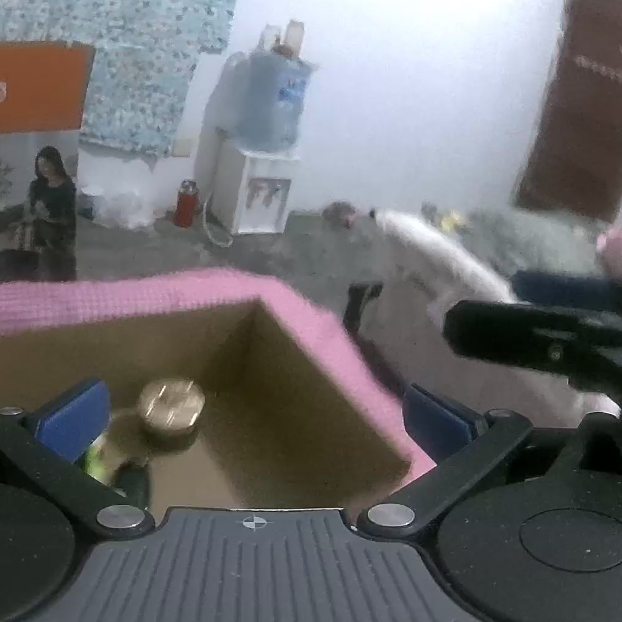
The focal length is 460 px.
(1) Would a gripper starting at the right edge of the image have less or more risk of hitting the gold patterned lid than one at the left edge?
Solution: less
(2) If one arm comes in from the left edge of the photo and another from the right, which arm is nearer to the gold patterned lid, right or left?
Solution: left
